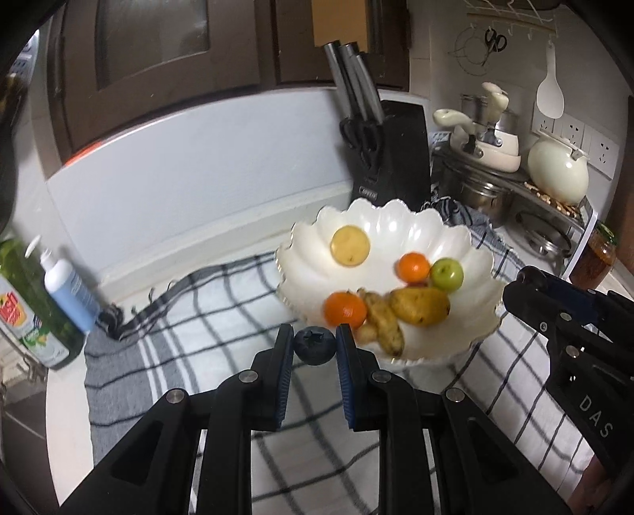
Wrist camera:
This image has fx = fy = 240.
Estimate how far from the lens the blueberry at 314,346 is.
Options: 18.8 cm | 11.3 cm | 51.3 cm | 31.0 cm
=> 11.3 cm
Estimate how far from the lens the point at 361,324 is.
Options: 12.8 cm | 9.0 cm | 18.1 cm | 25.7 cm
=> 25.7 cm
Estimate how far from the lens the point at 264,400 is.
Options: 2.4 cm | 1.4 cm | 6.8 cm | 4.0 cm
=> 6.8 cm
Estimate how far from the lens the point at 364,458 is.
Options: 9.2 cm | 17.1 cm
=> 17.1 cm
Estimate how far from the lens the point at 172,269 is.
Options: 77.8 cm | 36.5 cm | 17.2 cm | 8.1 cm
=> 36.5 cm
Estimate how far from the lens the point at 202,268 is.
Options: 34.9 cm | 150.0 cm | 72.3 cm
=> 34.9 cm
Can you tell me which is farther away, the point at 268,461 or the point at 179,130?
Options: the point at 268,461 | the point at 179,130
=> the point at 179,130
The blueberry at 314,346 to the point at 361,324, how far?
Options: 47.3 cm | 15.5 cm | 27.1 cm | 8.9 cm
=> 15.5 cm
